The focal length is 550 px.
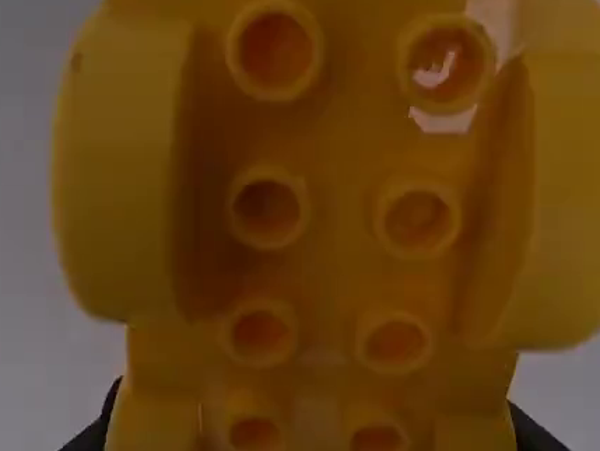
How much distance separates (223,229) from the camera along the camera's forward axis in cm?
6.2

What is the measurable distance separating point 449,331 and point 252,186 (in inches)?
1.18

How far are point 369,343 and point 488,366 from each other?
0.054 ft

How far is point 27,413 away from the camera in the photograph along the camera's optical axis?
0.535 feet

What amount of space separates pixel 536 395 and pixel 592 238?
12.2cm

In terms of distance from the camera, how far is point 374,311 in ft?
0.213

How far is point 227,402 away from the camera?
0.072 meters

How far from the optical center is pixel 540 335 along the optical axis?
60mm

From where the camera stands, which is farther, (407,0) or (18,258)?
(18,258)

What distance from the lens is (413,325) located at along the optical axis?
6.5 cm

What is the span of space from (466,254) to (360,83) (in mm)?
23

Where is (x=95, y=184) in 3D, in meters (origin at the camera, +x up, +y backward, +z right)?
(0.004, -0.055, -0.021)

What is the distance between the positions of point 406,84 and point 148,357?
1.80 inches

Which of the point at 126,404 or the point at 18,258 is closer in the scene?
the point at 126,404

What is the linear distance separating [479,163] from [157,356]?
1.80 inches

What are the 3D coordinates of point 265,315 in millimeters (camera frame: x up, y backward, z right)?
(-11, -66, -4)

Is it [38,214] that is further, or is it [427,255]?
[38,214]

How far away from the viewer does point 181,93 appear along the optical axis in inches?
2.17

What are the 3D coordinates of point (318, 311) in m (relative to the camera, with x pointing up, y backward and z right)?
(-0.010, -0.066, 0.002)

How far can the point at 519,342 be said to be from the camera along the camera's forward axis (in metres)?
0.061

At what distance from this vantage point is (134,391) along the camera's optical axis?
0.236ft
